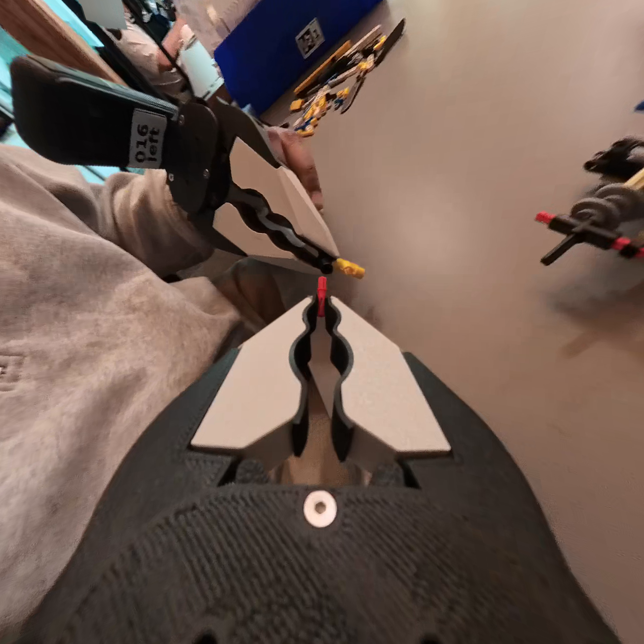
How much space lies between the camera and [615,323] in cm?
12.6

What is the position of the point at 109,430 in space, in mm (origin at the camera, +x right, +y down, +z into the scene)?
(-130, 66, 166)

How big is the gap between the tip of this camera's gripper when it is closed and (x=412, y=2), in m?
0.491

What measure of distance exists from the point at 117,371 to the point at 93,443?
45 millimetres

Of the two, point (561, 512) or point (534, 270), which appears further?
point (534, 270)

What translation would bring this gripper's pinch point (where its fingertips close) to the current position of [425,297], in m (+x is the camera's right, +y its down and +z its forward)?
(0.069, -0.002, 0.028)

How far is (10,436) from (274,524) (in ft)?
0.585

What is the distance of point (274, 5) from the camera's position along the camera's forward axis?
0.386m

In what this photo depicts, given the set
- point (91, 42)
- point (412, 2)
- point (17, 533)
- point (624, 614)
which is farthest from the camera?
point (91, 42)

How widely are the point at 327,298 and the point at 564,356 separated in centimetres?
11.7

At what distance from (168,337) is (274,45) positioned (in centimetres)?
48.9

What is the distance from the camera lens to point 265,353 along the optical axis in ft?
0.304

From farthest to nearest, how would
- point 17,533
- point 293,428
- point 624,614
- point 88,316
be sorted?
1. point 88,316
2. point 17,533
3. point 624,614
4. point 293,428

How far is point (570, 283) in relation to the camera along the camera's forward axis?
0.465 feet

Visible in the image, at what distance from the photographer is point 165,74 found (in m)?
1.528

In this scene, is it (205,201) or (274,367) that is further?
(205,201)

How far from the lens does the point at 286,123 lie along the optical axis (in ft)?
1.320

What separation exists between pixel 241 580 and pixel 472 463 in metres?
0.051

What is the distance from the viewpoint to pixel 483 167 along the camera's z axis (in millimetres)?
199

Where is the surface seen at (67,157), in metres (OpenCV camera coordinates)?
(-0.140, -0.091, 0.149)

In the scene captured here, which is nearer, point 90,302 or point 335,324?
point 335,324

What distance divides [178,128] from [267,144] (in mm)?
82

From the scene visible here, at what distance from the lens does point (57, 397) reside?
0.523 feet

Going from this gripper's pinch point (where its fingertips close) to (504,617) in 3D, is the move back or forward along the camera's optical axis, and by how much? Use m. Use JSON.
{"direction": "back", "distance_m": 0.114}

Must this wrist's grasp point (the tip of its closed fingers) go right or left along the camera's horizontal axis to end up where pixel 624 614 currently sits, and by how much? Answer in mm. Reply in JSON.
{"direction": "right", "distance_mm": 104}

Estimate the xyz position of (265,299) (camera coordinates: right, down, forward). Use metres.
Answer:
(-0.067, -0.027, 0.320)

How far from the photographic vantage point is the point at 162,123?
0.192m
